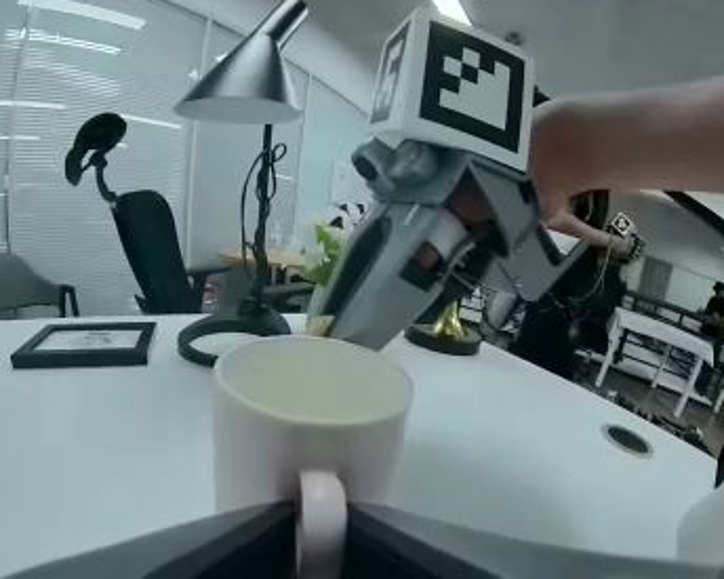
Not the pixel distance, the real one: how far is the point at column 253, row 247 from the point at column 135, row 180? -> 174.8 cm
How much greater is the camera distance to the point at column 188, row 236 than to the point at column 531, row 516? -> 180.7 cm
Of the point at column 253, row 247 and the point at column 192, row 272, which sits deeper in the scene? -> the point at column 192, row 272
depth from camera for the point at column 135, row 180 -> 160.6 cm
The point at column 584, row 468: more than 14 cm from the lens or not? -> yes
